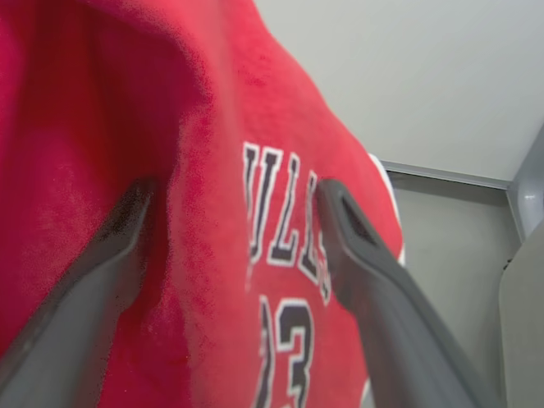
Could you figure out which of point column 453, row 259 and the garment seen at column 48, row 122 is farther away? point column 453, row 259
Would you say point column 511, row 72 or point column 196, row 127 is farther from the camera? point column 511, row 72
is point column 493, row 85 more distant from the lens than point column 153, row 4 yes
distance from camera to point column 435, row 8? ~52.9 centimeters
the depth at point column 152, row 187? ~9.5 centimeters
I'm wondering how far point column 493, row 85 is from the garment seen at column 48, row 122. ~64.8 centimeters
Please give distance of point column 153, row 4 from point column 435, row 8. ~57.0 centimeters
